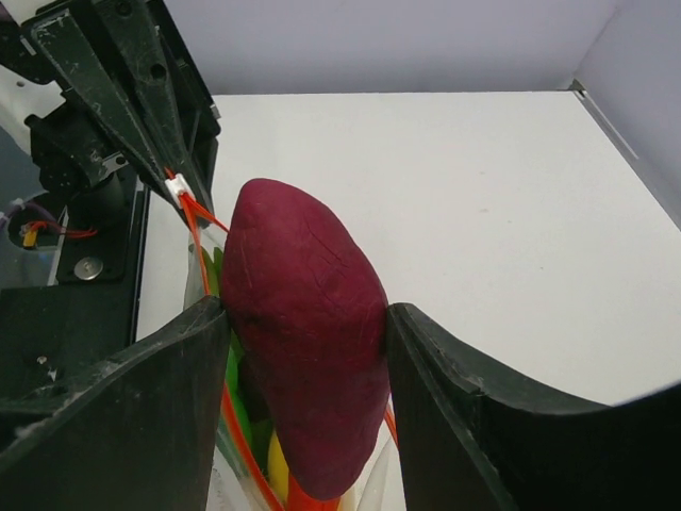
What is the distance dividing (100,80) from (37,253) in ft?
1.19

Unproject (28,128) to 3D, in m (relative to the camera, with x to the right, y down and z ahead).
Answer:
(-0.287, -0.117, 0.403)

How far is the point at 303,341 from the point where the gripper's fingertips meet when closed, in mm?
22

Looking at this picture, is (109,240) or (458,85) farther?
(458,85)

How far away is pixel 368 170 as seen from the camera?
642mm

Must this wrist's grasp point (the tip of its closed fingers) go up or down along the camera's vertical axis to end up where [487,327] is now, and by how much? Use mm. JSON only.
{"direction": "down", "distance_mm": 61}

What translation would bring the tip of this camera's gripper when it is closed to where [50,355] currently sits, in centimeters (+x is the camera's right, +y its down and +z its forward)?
(-27.1, 7.9, 28.0)

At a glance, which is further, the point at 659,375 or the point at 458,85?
the point at 458,85

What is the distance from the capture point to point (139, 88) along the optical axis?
225mm

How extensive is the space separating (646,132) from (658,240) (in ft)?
0.69

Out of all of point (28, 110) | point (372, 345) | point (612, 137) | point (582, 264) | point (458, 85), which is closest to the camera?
point (372, 345)

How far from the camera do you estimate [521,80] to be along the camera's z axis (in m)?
0.84

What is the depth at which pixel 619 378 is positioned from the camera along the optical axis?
49.1cm

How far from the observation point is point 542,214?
62.7 centimetres

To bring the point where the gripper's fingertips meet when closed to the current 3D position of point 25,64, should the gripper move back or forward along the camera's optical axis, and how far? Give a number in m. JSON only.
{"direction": "forward", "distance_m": 0.162}

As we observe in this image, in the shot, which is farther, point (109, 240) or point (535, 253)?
point (535, 253)

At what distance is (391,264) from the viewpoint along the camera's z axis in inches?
21.58

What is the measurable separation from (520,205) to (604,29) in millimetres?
405

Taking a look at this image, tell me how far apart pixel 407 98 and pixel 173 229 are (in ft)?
1.44

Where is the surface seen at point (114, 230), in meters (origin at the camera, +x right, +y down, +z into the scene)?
(-0.263, -0.029, 0.518)

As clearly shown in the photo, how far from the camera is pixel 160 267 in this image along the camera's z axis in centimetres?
51.0

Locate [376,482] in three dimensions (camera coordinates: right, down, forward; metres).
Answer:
(0.031, 0.198, 0.401)

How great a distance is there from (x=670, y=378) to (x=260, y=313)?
0.54 metres

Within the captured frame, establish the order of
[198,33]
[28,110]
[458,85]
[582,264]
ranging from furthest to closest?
[458,85] → [198,33] → [582,264] → [28,110]

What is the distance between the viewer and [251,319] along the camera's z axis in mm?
128

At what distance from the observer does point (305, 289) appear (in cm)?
12.5

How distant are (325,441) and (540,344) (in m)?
0.42
